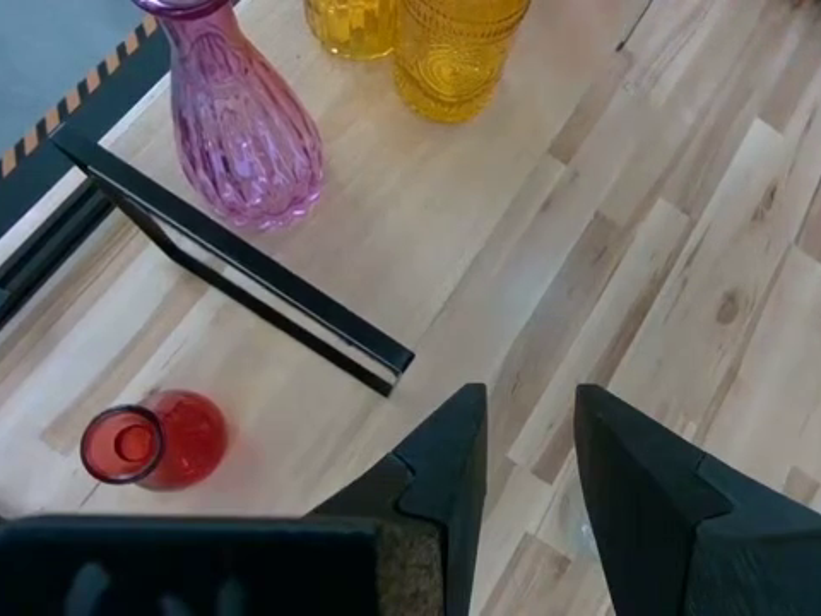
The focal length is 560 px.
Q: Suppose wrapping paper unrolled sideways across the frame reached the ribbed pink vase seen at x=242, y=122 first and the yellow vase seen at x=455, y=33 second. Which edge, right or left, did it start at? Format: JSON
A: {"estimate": "left"}
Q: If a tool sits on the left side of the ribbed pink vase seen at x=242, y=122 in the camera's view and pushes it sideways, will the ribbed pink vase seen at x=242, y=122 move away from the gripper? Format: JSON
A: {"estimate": "no"}
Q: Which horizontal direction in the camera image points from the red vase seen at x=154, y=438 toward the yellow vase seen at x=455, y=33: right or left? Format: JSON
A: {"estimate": "right"}
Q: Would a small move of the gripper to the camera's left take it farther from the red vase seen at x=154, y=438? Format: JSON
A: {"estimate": "no"}
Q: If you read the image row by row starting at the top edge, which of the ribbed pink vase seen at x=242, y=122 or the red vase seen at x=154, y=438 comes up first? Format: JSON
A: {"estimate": "the ribbed pink vase"}
